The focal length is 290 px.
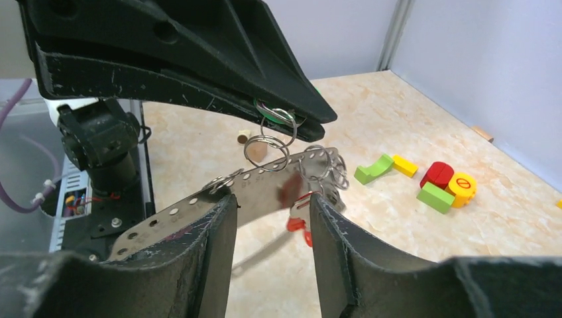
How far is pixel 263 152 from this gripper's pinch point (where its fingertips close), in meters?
0.38

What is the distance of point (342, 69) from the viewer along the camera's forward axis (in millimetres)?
876

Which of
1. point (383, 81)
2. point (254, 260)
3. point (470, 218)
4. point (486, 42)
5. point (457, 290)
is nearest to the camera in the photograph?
point (457, 290)

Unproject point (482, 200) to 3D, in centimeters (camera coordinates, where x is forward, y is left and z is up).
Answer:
(50.7, -36.1, -7.1)

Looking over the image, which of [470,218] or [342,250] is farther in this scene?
[470,218]

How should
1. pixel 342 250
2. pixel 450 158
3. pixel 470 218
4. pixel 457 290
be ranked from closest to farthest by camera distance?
pixel 457 290, pixel 342 250, pixel 470 218, pixel 450 158

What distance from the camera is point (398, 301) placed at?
4.9 centimetres

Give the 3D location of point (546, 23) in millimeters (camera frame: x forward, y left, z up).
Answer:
(534, -498, 258)

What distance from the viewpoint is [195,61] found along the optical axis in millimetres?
118

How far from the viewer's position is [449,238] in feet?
1.45

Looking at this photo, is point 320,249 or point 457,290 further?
point 320,249

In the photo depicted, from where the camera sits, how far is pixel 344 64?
866 millimetres

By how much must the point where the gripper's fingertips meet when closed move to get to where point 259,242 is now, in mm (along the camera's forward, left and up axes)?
(262, 27, -97)

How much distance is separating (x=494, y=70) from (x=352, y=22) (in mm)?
365

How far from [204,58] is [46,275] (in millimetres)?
102

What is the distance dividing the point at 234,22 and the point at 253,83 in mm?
35

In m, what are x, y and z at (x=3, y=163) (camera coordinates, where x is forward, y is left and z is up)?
(0.474, 0.464, -0.004)

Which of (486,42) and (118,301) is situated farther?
(486,42)

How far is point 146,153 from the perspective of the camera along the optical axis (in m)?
0.53

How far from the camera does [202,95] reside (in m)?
0.13

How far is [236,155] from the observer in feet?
1.77

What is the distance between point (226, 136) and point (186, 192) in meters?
0.16

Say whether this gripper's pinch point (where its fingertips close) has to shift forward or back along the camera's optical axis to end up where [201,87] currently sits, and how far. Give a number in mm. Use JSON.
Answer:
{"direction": "back", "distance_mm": 21}

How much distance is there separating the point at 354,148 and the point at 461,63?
0.38 metres

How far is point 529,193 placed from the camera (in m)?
0.53

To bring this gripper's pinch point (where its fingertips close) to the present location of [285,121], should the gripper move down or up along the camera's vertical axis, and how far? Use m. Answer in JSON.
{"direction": "up", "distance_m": 0.039}

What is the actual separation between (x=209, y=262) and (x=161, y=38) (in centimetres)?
8.7
